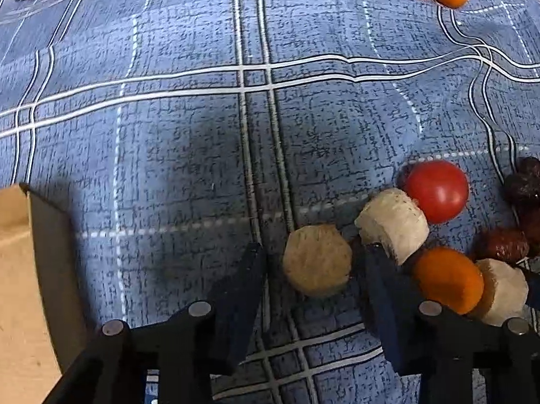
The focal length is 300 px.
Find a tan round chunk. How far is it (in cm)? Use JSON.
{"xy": [316, 266], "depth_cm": 11.1}
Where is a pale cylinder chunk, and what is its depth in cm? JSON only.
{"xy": [502, 290], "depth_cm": 10.6}
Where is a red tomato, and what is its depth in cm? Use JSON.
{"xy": [436, 190], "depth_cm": 12.4}
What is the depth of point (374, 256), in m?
0.106
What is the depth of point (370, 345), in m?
0.116
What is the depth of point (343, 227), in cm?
13.2
